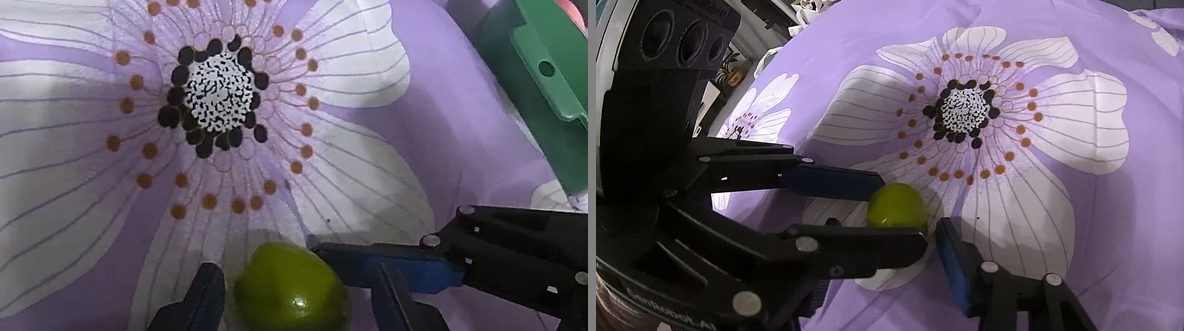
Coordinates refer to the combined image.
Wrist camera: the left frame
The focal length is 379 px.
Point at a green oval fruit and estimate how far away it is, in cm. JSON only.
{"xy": [291, 296], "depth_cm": 11.2}
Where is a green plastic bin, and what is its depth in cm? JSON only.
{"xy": [549, 96], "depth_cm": 18.7}
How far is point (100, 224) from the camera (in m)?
0.110
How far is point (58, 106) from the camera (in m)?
0.108
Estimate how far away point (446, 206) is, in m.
0.194
